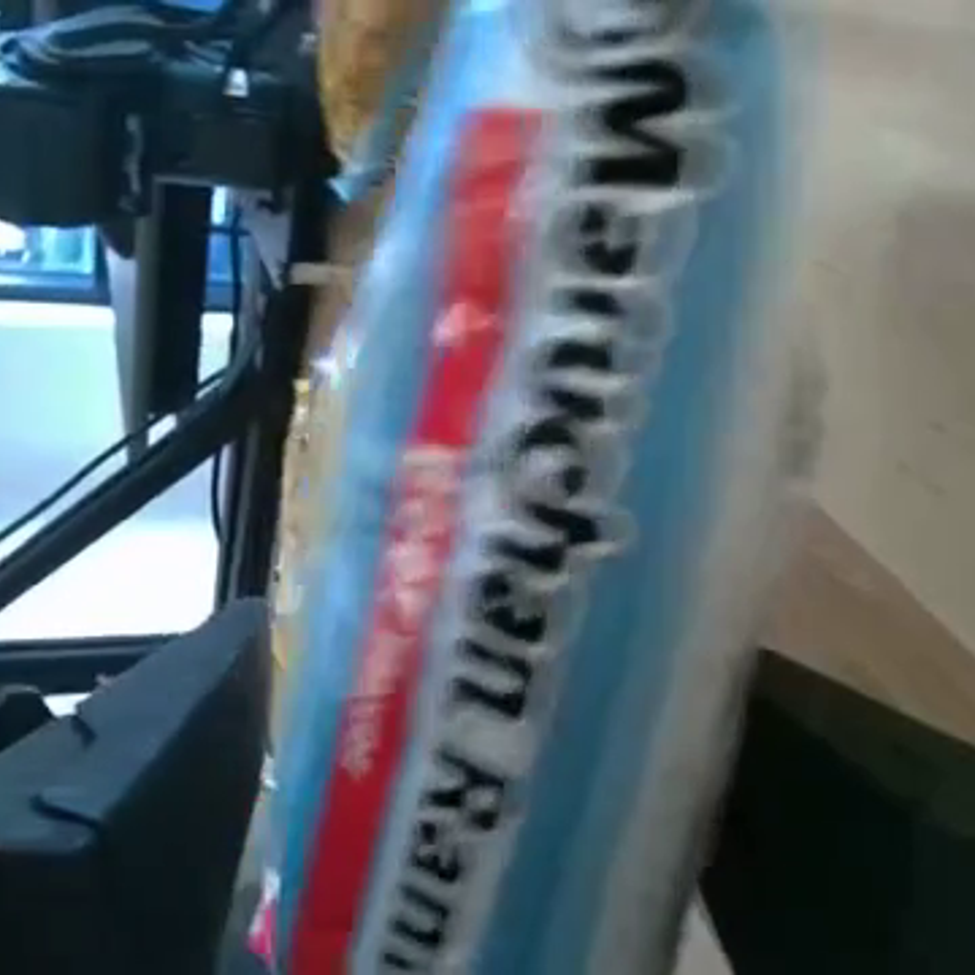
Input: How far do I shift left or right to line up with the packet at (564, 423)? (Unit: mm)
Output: 3 millimeters right.
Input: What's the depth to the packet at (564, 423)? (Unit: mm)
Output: Roughly 63 millimeters.
